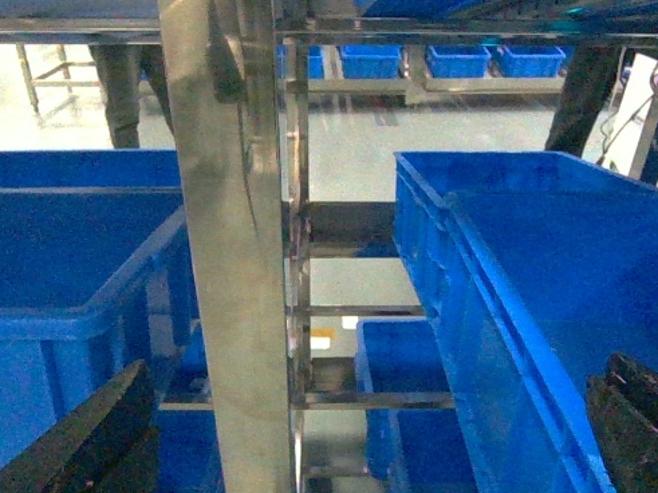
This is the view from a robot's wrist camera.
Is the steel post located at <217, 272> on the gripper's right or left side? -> Left.
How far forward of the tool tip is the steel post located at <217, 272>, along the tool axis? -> 11.2cm.
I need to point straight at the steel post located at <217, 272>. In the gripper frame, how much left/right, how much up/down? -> Left by 5.5cm, then down by 5.3cm.
